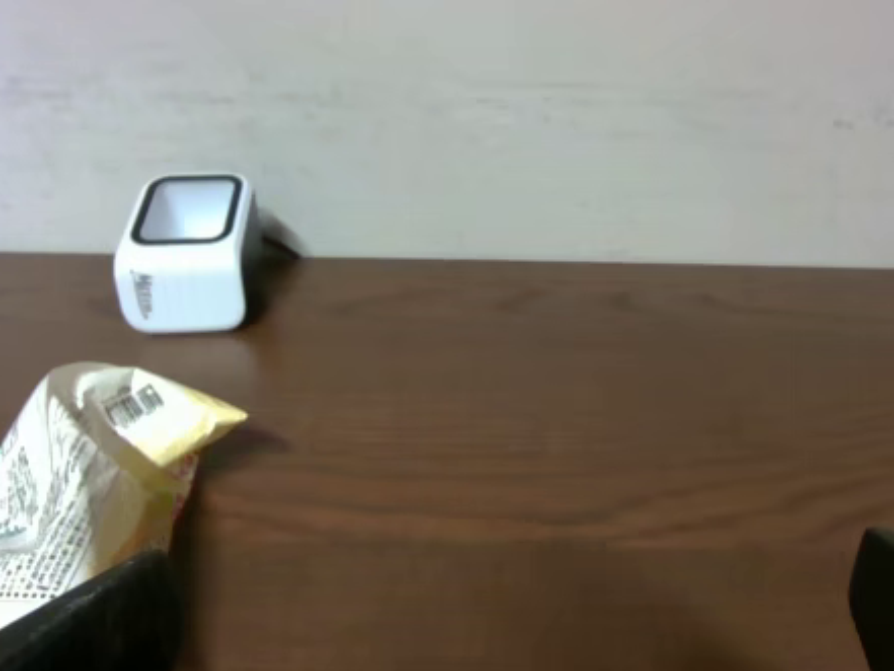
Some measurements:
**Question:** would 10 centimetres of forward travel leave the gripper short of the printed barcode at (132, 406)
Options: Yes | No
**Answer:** Yes

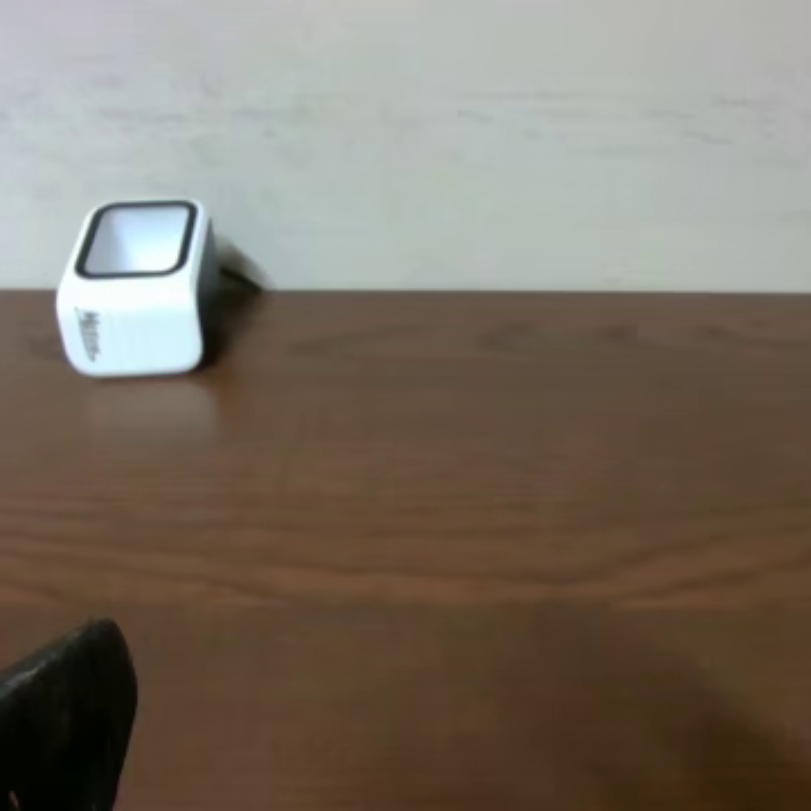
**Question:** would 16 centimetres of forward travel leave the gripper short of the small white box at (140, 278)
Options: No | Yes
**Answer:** Yes

